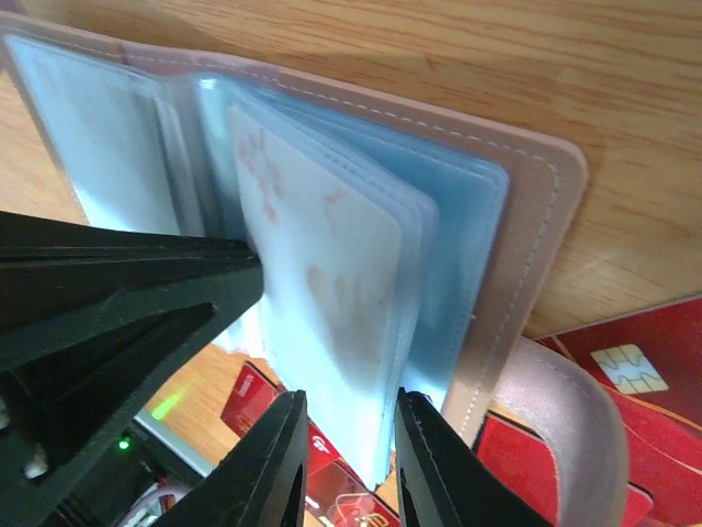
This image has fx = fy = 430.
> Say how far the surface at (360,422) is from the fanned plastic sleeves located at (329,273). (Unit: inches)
Around 1.7in, point to point.
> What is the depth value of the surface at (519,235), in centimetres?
Close to 7.4cm.
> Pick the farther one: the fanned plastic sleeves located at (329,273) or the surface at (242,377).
It would be the surface at (242,377).
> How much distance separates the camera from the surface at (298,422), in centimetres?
That's 8.2cm.
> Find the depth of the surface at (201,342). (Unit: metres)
It's 0.114m away.
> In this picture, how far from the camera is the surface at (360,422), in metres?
Around 0.107m.
